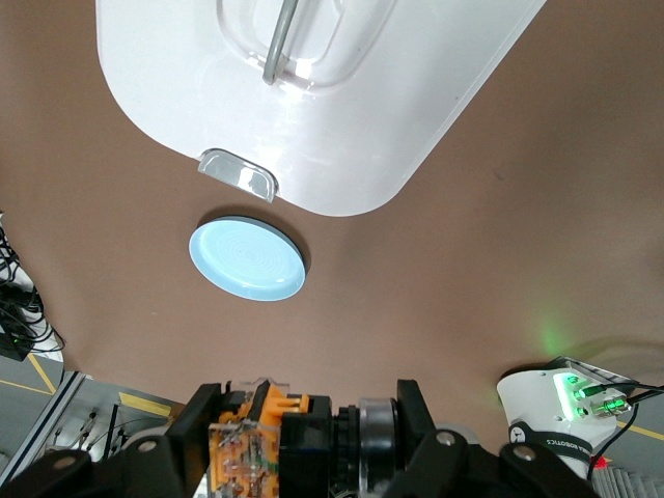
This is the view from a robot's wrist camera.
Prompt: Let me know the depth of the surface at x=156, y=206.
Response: Maybe 0.595 meters.

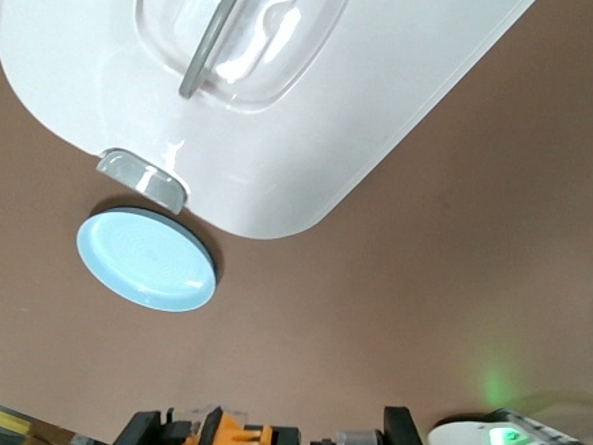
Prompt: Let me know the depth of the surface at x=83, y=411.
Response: Maybe 1.090 meters.

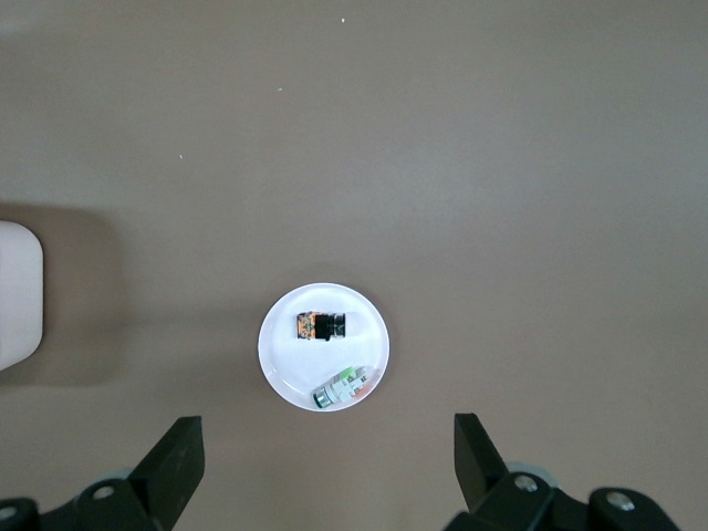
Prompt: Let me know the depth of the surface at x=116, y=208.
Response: Maybe 0.600 meters.

